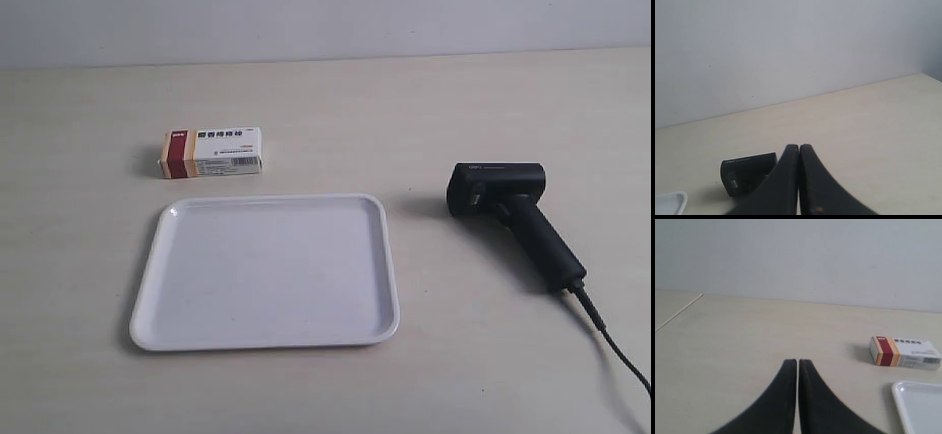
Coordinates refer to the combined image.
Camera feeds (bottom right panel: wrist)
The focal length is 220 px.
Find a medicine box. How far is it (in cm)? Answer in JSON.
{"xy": [904, 351], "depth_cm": 43.8}
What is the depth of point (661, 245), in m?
0.669
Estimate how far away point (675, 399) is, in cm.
35.3
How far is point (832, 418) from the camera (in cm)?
6.6
